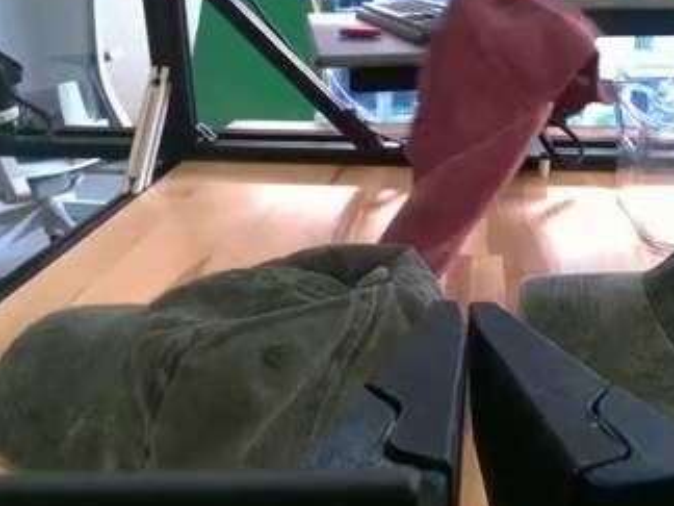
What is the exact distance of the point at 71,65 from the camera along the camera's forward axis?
7.153 feet

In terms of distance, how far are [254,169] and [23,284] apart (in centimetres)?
30.8

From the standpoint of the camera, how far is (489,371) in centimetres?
8.7

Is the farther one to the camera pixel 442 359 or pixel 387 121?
pixel 387 121

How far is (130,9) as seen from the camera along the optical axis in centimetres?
286.3

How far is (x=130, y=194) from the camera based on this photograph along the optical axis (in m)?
0.731

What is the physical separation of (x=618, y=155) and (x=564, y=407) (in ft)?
2.334

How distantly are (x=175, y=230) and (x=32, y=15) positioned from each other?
1.733 meters

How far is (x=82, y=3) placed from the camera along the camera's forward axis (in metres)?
2.168

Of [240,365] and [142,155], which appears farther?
[142,155]

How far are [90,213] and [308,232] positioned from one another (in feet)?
0.770

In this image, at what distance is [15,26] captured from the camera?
2013 millimetres

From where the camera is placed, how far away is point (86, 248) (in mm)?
610

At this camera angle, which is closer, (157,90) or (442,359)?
(442,359)

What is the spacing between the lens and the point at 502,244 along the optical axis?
0.580 metres

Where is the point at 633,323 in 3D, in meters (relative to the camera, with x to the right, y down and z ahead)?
(0.172, 0.041, 0.376)

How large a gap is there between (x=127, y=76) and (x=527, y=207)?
2.447 meters

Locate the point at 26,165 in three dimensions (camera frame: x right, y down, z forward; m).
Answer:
(-0.394, -0.113, 0.896)

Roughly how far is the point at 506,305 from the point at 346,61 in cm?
74.8

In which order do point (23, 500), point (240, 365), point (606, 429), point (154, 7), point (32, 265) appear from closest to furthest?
1. point (23, 500)
2. point (606, 429)
3. point (240, 365)
4. point (32, 265)
5. point (154, 7)

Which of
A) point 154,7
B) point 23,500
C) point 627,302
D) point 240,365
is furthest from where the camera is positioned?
point 154,7

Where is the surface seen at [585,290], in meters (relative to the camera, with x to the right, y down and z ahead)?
(0.154, 0.023, 0.404)

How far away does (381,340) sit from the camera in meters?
0.277
